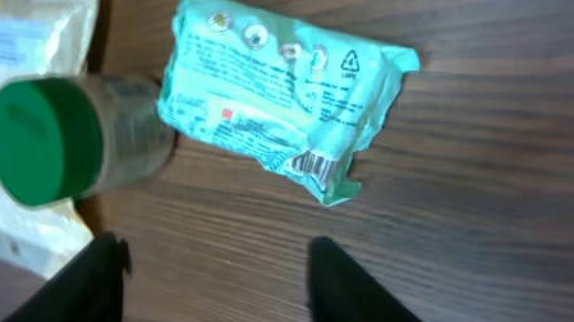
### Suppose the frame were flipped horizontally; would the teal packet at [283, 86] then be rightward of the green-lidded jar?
no

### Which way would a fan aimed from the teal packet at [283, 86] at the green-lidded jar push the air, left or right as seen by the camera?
left

